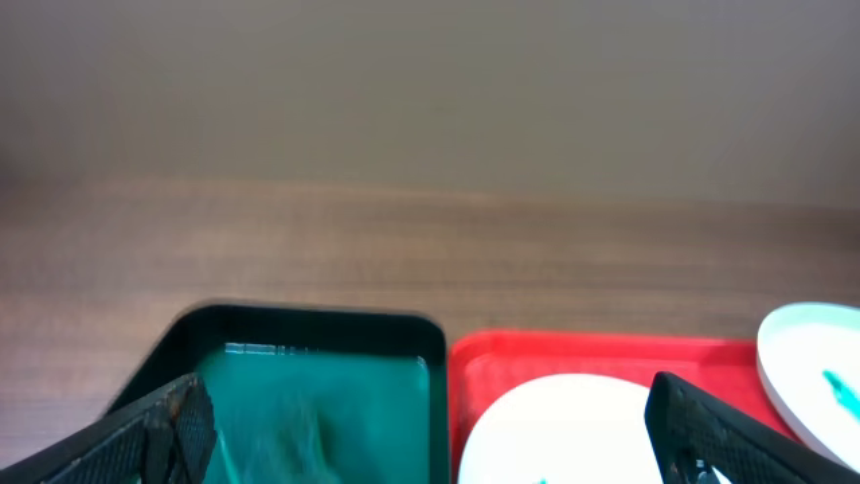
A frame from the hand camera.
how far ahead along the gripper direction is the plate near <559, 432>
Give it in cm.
12.6
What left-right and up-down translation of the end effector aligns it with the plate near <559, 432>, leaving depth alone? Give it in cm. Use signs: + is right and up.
(8.3, -15.9)
